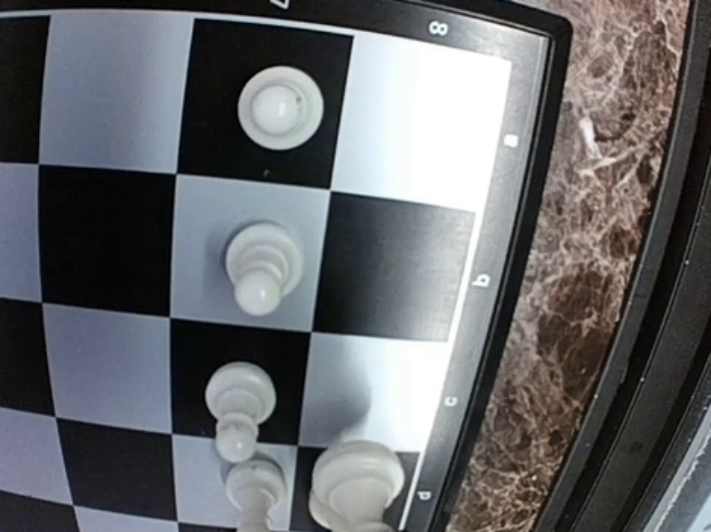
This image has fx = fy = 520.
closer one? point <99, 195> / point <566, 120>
point <99, 195>

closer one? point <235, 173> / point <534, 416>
point <235, 173>

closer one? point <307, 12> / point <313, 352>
point <307, 12>

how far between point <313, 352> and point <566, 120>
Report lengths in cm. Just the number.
8.4

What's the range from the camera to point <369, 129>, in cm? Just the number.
10.0

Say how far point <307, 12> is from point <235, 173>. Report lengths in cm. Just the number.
3.5

